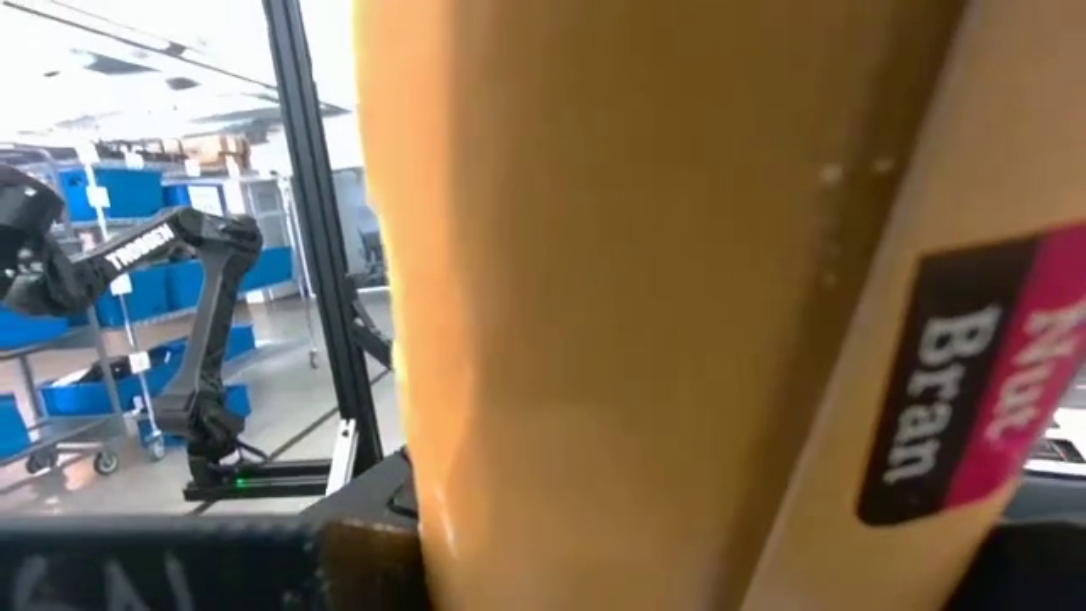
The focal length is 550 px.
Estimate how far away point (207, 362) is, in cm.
73.6
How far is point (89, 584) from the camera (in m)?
0.035
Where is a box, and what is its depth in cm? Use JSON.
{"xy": [133, 185], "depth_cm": 315.8}
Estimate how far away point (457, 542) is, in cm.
6.0
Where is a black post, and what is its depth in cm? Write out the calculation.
Pixel: (314, 194)
Endpoints: (302, 238), (342, 231)
Size in pixels = sqrt((342 - 302)^2 + (238 - 231)^2) = 41 px
Real size ≈ 4.9 cm
Depth = focal length * real size / size in pixels = 550 * 4.9 / 41 = 65.7 cm
